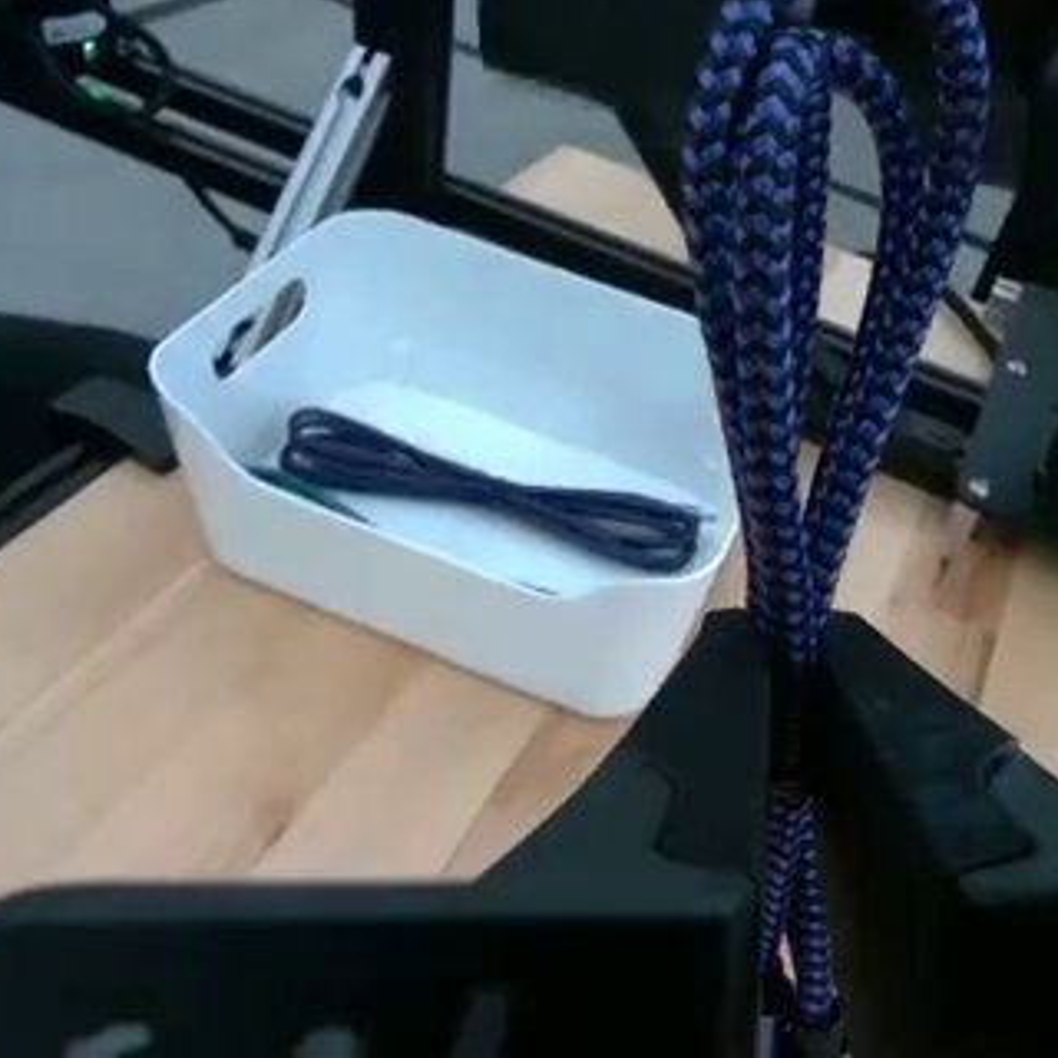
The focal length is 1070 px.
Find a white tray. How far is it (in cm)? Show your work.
Pixel: (299, 365)
Opposite edges: (371, 628), (519, 257)
Apparent size = √((519 − 371)² + (628 − 257)²) = 399 px
True size ≈ 15.5 cm
Distance from the camera = focal length × true size ÷ apparent size = 1070 × 15.5 ÷ 399 = 41.6 cm
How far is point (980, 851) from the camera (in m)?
0.061
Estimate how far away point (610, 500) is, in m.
0.428
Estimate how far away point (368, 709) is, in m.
0.354
